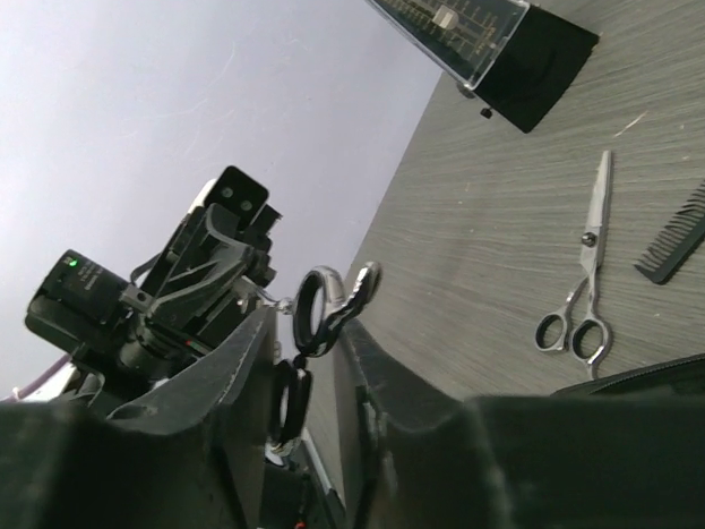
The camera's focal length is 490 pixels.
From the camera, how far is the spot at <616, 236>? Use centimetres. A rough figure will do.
~31 cm
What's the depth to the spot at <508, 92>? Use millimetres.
~438 mm
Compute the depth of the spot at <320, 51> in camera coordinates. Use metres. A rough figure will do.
~0.75 m
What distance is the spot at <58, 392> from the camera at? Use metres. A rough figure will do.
~0.39 m
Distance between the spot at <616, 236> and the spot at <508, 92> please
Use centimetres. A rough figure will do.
~18 cm
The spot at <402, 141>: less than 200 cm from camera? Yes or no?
yes
